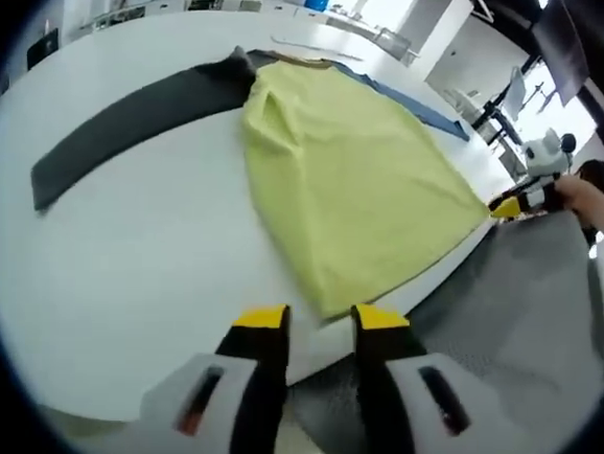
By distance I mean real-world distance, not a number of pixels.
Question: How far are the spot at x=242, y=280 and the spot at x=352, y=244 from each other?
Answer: 89 millimetres

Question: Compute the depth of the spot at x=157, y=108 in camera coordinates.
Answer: 183 millimetres

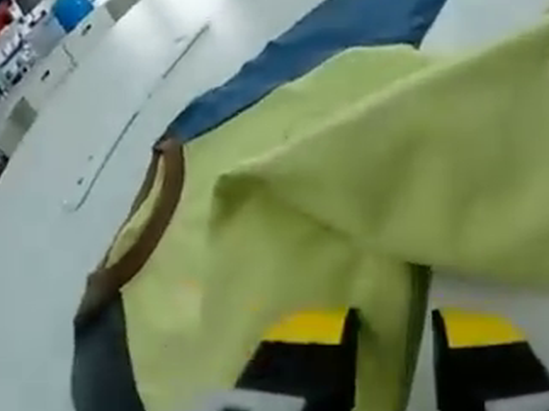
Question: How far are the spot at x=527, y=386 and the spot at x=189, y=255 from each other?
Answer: 189 millimetres

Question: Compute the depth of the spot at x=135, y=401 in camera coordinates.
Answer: 181 millimetres

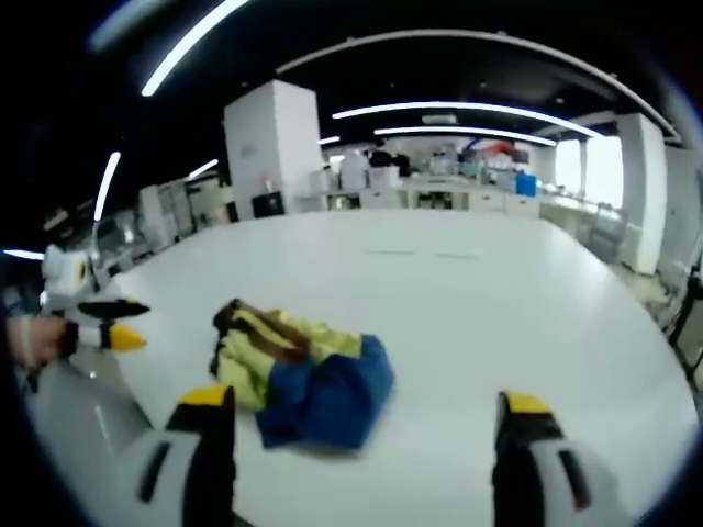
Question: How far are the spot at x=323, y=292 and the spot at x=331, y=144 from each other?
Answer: 6642 millimetres

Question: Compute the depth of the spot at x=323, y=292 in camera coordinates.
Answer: 422 millimetres

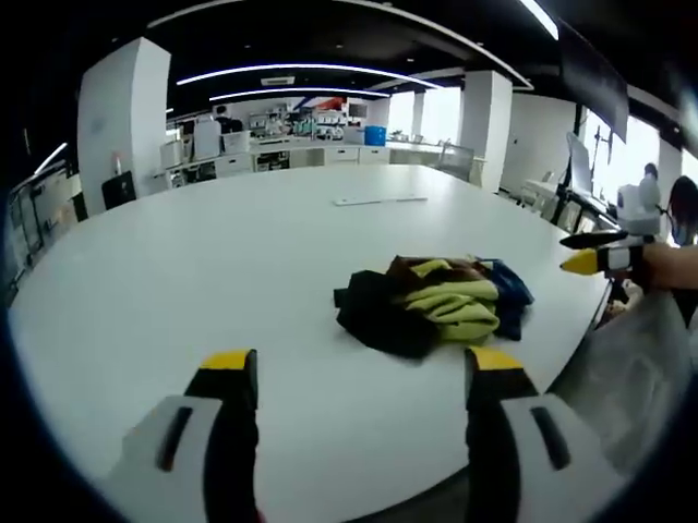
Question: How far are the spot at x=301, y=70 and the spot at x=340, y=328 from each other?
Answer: 6678 millimetres

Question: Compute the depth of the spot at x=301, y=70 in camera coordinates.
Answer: 4460 millimetres

